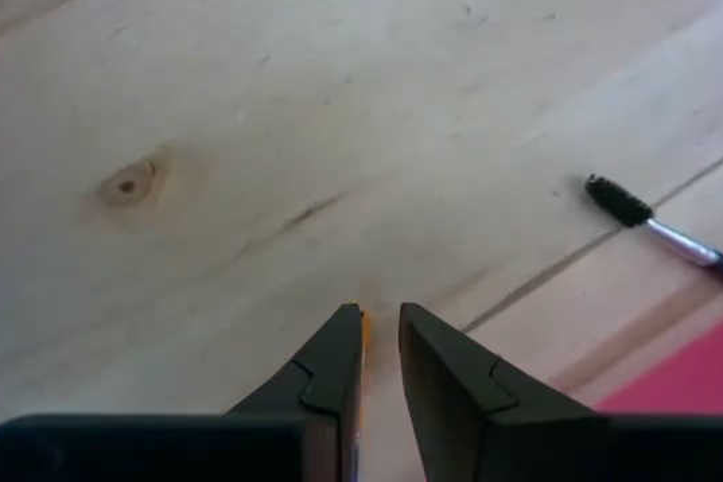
Is the target, the thin dark-handled brush at (617, 201), left or right of where the fingers are?
=> Right.
vertical gripper-frame offset to the thin dark-handled brush at (617, 201)?
=> Up: 1.0 in.
In gripper-forward terms, how far away is the thin dark-handled brush at (617, 201) from the tips?
=> 0.8 in.
